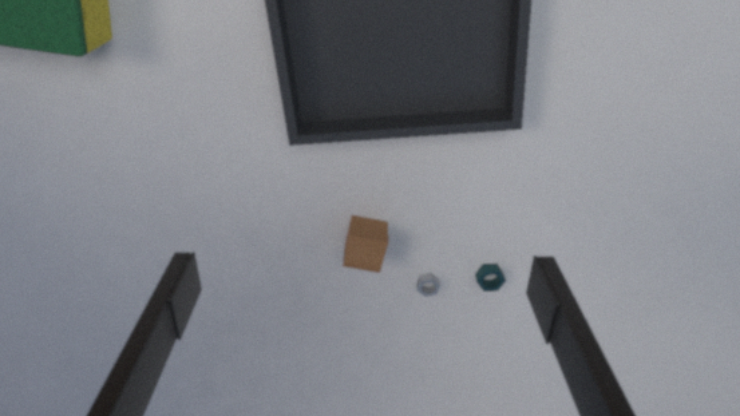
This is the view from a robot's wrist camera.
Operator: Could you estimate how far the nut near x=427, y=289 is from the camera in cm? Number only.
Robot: 41.7
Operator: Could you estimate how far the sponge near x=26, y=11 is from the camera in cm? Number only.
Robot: 27.8
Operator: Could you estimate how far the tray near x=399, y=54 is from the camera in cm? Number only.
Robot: 32.4
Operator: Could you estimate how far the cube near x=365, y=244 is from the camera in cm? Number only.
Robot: 36.7
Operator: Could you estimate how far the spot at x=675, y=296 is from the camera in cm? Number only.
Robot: 42.2
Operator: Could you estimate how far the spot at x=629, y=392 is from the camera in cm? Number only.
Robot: 48.0
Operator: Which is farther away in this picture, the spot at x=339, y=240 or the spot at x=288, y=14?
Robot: spot at x=339, y=240
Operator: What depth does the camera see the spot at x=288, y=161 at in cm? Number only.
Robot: 36.5
